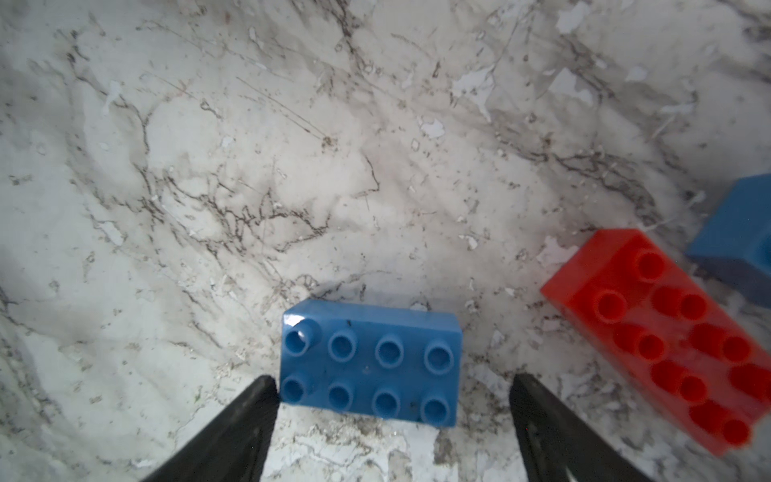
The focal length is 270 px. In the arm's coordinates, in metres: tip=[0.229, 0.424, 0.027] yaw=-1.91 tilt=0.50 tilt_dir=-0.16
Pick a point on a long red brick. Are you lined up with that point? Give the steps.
Long red brick: pixel (667, 338)
Where the gripper would land: (389, 393)
Gap right in the picture ~ 0.089 m
Gap up in the picture ~ 0.022 m
Picture right, in the arm's axes = (cos(yaw), sin(yaw)) = (cos(-1.91), sin(-1.91)) = (-0.333, -0.943)
Picture up, in the arm's axes = (-sin(yaw), cos(yaw)) = (0.943, -0.333)
Move = gap right * picture right + gap up * picture up = 0.089 * (-0.333, -0.943) + 0.022 * (0.943, -0.333) = (-0.009, -0.091) m
Target = tip + move = (0.229, 0.424) + (-0.009, -0.091) = (0.220, 0.333) m
Length of the move = sqrt((-0.009)**2 + (-0.091)**2) = 0.091 m
Lined up (within 0.02 m)? 0.091 >= 0.02, so no
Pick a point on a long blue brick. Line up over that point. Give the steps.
Long blue brick: pixel (371, 362)
Where the gripper would land: (389, 393)
Gap right in the picture ~ -0.005 m
Gap up in the picture ~ 0.012 m
Picture right, in the arm's axes = (cos(yaw), sin(yaw)) = (cos(-1.91), sin(-1.91)) = (-0.333, -0.943)
Picture up, in the arm's axes = (-sin(yaw), cos(yaw)) = (0.943, -0.333)
Move = gap right * picture right + gap up * picture up = -0.005 * (-0.333, -0.943) + 0.012 * (0.943, -0.333) = (0.013, 0.001) m
Target = tip + move = (0.229, 0.424) + (0.013, 0.001) = (0.242, 0.425) m
Length of the move = sqrt(0.013**2 + 0.001**2) = 0.013 m
Lined up before the move (within 0.02 m)? 0.013 < 0.02, so yes
